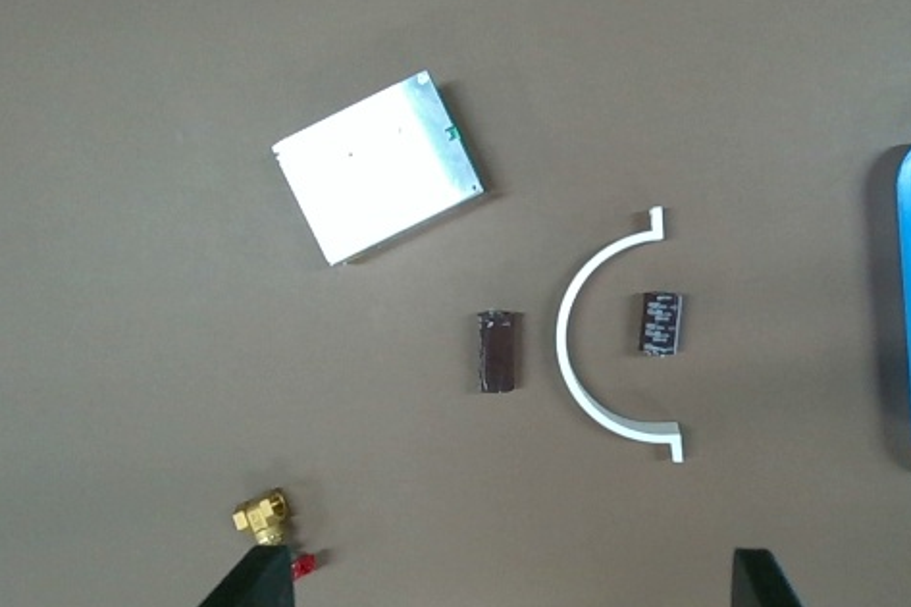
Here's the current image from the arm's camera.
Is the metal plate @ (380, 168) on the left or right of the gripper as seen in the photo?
left
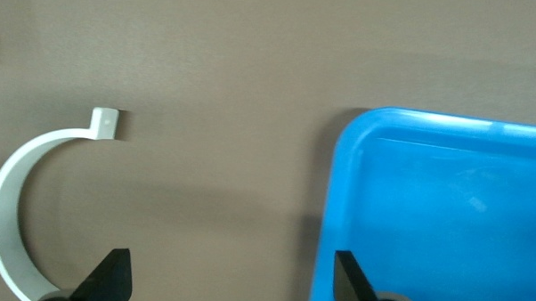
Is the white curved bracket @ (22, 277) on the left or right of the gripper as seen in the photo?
left
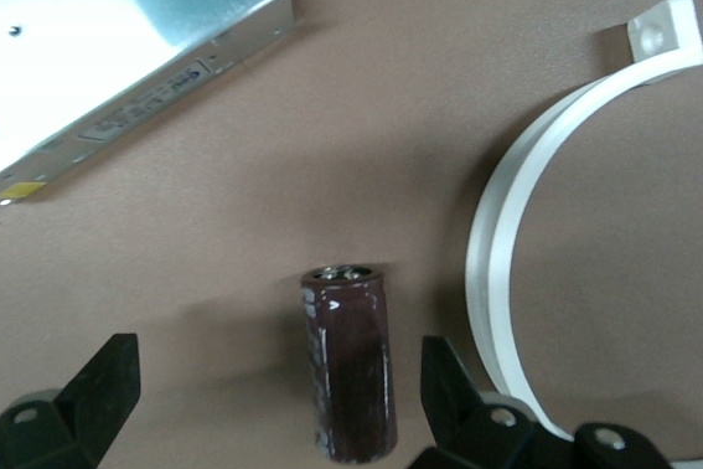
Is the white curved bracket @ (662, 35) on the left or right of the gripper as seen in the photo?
right
